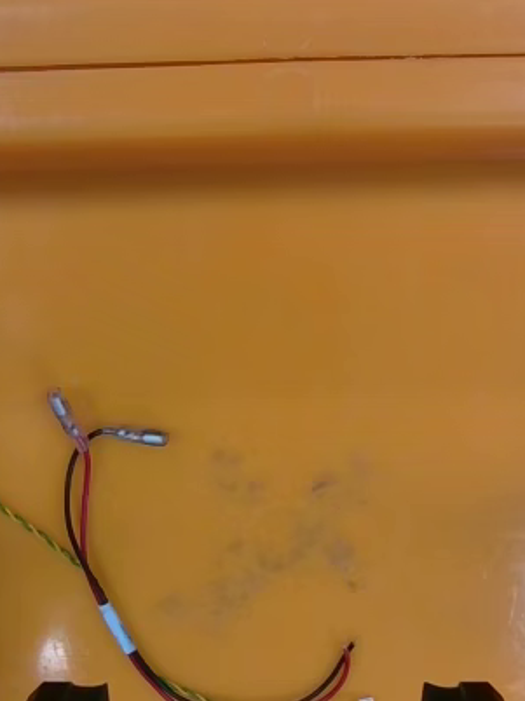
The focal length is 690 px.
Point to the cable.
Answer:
(119, 628)

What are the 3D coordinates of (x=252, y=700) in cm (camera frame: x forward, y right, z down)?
(26.5, -0.4, 13.7)

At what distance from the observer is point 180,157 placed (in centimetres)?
19.0

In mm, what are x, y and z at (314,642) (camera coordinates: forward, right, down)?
(259, 20, 111)

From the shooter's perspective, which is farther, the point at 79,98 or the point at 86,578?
the point at 86,578

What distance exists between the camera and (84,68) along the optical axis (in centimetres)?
15.0

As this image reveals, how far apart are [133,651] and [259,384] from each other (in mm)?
115

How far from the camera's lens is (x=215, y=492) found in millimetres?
244

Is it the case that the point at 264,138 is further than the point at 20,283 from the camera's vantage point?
No

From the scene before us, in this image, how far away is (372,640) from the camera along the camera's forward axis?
25.9 cm

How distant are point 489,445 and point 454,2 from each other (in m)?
0.15

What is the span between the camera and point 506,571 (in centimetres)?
25.3

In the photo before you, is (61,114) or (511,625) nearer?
(61,114)

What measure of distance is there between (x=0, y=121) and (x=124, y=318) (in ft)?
0.28

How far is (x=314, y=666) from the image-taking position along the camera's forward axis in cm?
26.2

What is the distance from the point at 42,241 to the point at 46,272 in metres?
0.01

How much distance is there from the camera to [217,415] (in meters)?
0.24

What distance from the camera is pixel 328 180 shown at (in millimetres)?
218
